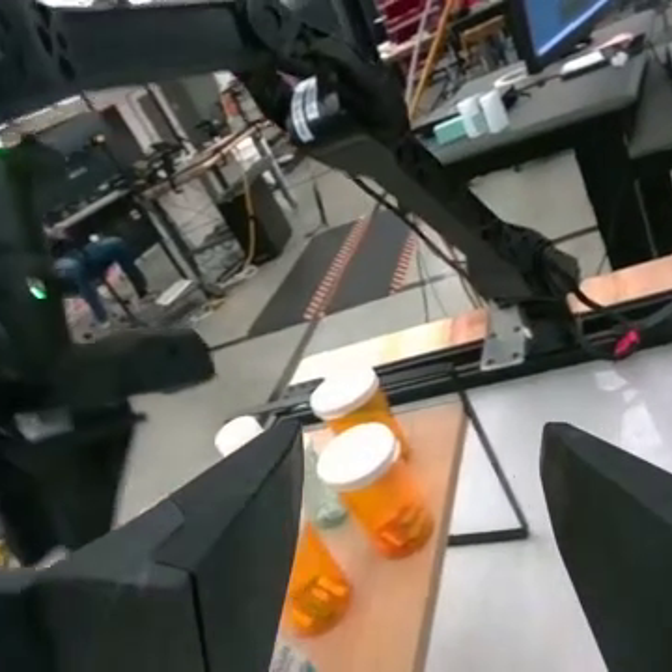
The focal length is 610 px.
Would you say the white cap located at (357,458) is left or right of the gripper?
Left
Question for the scene: gripper goes 79 mm ahead in its facing direction — is the white cap located at (357,458) still beyond it? True or false?
True
Should the gripper go up or down in the onboard camera view so it's aimed squarely at the white cap located at (357,458)?
Down
